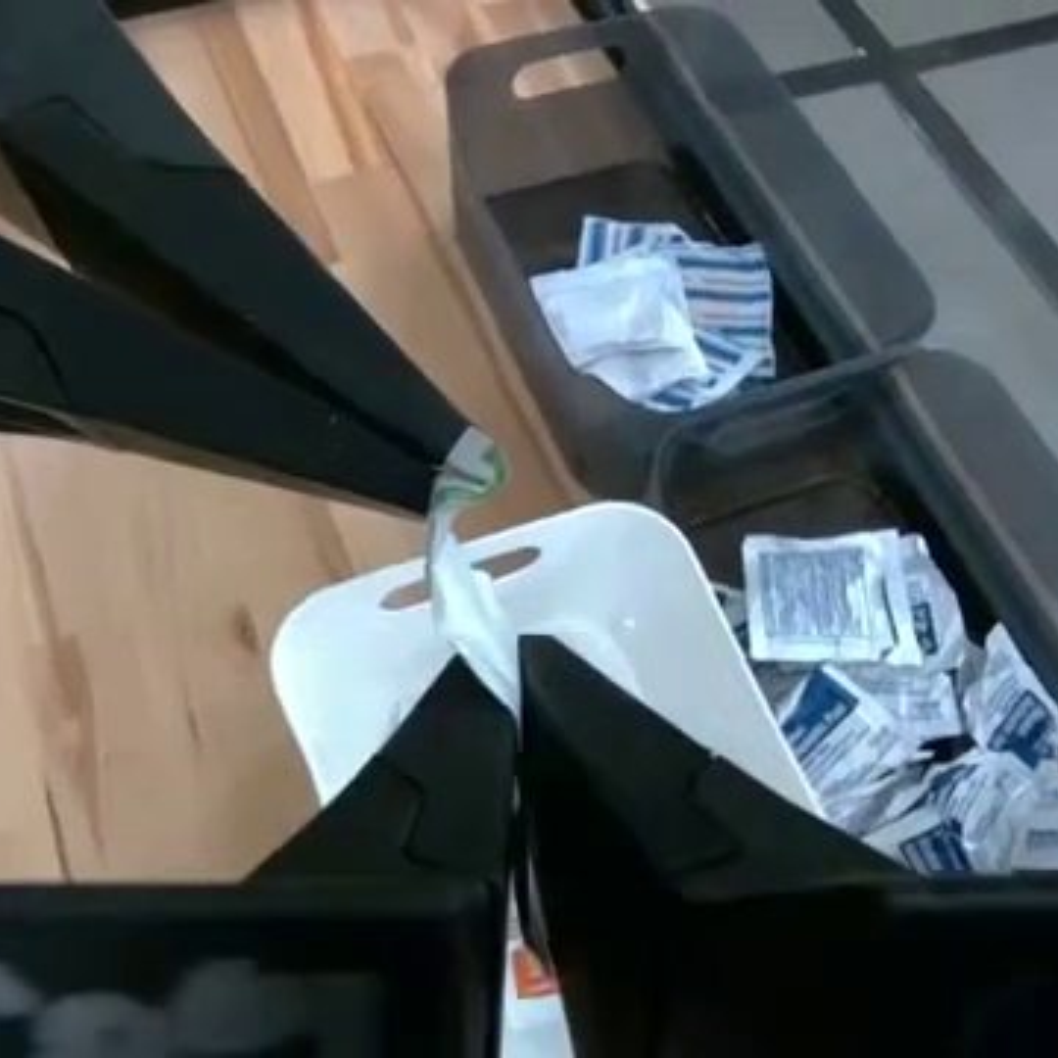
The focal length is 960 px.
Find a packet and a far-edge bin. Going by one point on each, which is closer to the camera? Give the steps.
Packet: pixel (830, 592), depth ≈ 34.1 cm
Far-edge bin: pixel (677, 145), depth ≈ 47.9 cm
Comparison: 34.1 < 47.9
Answer: packet
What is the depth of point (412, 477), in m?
0.093
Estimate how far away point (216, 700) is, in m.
0.363
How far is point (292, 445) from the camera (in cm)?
8.8
